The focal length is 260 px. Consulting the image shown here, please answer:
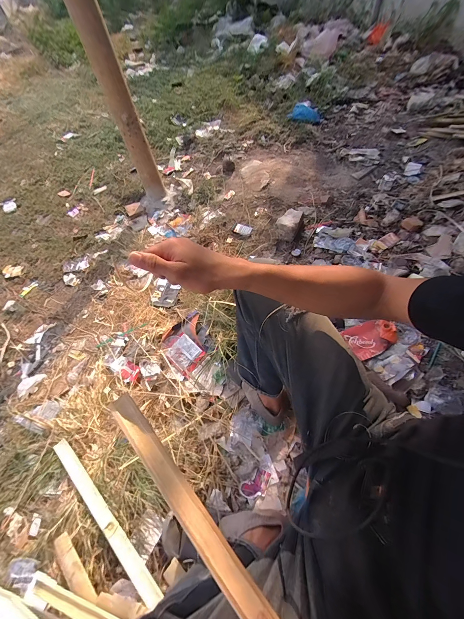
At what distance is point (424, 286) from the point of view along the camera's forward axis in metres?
0.317

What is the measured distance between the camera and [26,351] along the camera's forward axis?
103.6cm

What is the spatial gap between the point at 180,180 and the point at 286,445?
143.4cm

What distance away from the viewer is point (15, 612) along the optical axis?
0.580m

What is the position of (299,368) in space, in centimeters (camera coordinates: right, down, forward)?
(12.2, 10.7, 47.1)

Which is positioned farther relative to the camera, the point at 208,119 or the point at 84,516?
the point at 208,119

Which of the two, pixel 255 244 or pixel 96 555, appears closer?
pixel 96 555

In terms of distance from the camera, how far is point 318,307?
399 mm

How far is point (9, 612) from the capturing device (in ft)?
1.912

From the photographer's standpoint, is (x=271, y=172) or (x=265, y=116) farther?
(x=265, y=116)

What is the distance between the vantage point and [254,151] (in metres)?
1.615

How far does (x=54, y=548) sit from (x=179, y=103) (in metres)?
2.608

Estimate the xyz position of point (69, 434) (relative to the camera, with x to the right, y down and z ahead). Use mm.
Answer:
(-518, 396, 821)

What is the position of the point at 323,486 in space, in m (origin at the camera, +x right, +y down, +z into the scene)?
(0.153, 0.296, 0.431)

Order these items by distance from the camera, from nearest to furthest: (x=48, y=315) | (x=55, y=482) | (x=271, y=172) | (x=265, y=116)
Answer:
(x=55, y=482)
(x=48, y=315)
(x=271, y=172)
(x=265, y=116)

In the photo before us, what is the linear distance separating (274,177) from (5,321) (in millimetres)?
1476

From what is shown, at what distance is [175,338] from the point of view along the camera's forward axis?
984 millimetres

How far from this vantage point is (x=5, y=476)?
0.778 metres

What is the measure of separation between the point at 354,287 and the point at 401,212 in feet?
3.748

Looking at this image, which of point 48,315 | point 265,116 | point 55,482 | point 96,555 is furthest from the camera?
point 265,116

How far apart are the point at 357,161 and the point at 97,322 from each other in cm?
154.2

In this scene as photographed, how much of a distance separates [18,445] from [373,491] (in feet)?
3.295

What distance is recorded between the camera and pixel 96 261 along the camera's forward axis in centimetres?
128.2
